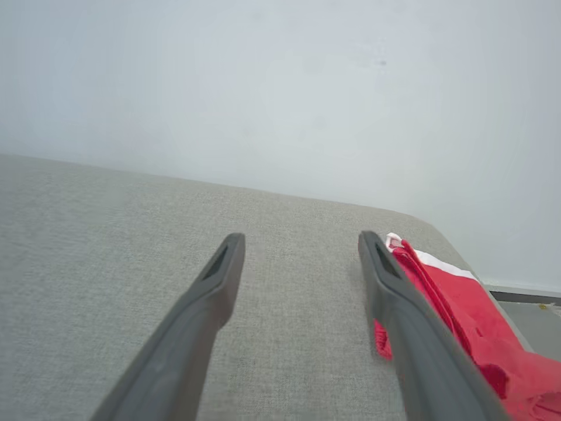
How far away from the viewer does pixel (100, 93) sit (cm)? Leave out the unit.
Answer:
53.4
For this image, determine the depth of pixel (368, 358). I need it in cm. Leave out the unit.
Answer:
20.9
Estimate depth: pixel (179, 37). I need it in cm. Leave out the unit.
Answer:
49.0
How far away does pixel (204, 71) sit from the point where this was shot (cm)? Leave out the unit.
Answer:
51.2
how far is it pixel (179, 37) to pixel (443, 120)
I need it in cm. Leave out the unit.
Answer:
49.0
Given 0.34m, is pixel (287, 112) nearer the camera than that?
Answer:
no
